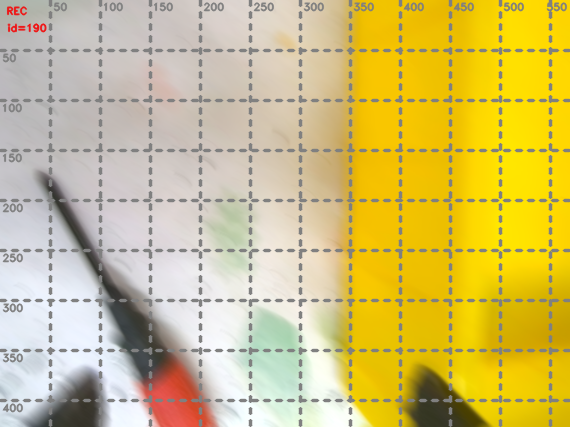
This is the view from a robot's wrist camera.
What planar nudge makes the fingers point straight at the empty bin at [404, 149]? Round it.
0.05 m to the right, then 0.04 m up.
